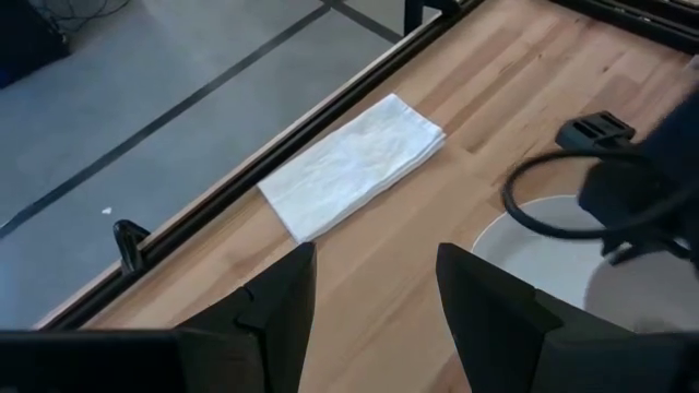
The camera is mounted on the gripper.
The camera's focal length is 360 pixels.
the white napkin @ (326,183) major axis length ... 23.5 centimetres
